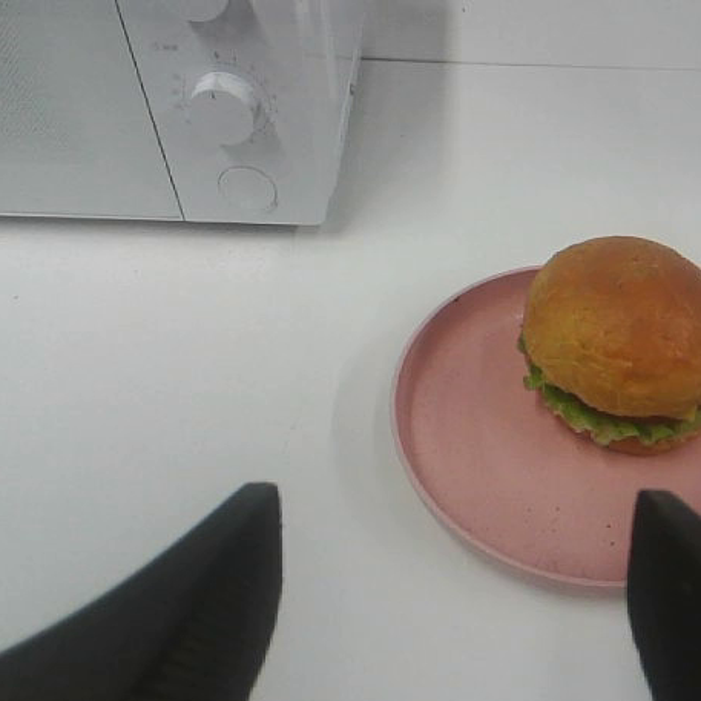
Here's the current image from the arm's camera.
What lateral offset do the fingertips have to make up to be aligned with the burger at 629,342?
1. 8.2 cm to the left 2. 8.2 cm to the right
2.
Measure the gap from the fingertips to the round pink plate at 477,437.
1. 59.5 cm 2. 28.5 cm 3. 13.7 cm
2.
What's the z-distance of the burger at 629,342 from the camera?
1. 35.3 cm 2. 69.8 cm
1.
